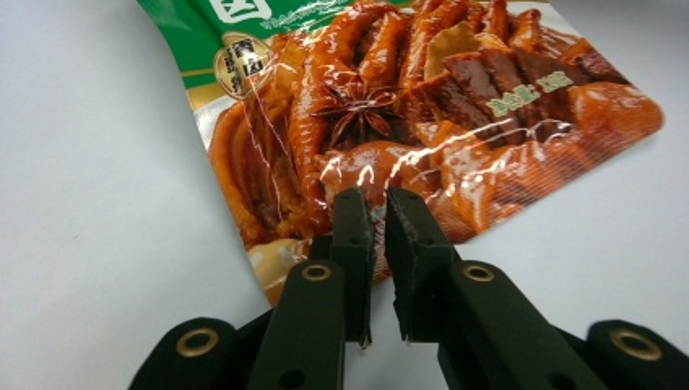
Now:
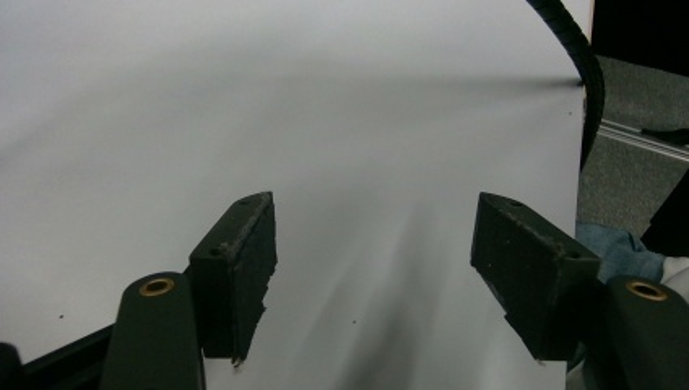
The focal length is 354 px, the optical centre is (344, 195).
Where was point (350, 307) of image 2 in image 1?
out of view
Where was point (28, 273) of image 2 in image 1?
out of view
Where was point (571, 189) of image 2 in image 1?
out of view
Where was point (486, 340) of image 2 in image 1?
out of view
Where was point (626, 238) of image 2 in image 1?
out of view
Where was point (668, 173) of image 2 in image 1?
out of view
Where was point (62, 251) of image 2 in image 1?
out of view
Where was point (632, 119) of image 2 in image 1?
out of view
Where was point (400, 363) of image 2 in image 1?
out of view
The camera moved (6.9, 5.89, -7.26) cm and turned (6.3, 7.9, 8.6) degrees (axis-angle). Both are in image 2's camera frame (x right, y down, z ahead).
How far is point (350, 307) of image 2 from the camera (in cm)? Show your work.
Match in image 1: out of view, so can't triangulate
Depth ≈ 14.1 cm
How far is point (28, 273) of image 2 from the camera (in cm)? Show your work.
Match in image 1: out of view, so can't triangulate
Depth ≈ 14.3 cm
